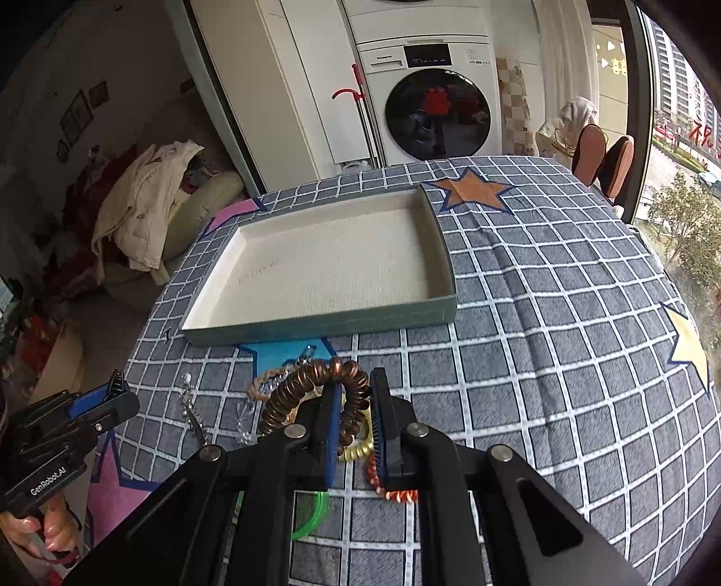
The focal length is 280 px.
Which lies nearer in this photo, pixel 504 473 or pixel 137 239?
pixel 504 473

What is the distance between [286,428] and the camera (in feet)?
0.243

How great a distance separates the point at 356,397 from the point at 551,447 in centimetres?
16.0

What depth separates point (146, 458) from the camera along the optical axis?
211mm

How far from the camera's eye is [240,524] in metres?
0.040

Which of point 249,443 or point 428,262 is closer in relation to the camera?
point 249,443

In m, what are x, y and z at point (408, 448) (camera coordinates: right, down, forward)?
(0.016, 0.040, 0.070)

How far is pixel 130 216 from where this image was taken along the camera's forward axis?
2.828 feet

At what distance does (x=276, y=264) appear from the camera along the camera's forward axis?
35.9 centimetres

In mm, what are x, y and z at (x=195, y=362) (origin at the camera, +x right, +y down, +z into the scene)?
(-184, 64, 284)

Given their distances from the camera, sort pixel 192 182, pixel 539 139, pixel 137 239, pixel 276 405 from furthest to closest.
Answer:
1. pixel 192 182
2. pixel 137 239
3. pixel 539 139
4. pixel 276 405

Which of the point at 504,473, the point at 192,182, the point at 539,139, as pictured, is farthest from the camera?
the point at 192,182

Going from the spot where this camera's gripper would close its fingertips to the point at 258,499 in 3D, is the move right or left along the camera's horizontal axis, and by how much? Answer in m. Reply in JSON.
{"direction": "left", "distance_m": 0.022}

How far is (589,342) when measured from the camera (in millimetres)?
182

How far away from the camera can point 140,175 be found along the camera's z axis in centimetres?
87.6

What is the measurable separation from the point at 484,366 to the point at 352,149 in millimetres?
1369

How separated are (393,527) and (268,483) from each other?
5.79 inches

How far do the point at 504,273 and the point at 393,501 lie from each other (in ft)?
0.779

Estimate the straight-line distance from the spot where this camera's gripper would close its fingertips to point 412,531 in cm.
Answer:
11.9

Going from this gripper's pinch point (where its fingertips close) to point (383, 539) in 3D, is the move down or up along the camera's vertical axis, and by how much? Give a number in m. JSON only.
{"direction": "down", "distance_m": 0.120}

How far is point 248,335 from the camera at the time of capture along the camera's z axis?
0.871ft

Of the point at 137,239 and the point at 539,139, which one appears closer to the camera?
the point at 539,139

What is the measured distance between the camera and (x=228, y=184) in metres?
1.050

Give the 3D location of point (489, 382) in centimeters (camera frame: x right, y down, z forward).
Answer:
(10.7, 5.8, 19.4)

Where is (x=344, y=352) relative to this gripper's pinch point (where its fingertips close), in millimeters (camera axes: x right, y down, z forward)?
(-9, 4, 118)

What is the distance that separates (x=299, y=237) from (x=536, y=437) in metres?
0.373

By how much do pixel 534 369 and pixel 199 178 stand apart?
136.4cm
